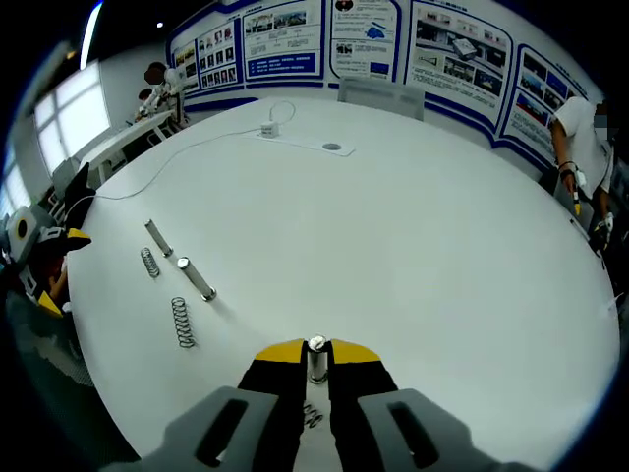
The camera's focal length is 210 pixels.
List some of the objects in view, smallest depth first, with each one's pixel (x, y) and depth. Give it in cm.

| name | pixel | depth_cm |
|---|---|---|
| metal coil spring | [184, 330] | 15.9 |
| metal coil spring | [150, 265] | 20.0 |
| white power strip | [339, 148] | 41.4 |
| white plug adapter | [269, 129] | 43.5 |
| gray chair | [399, 98] | 76.1 |

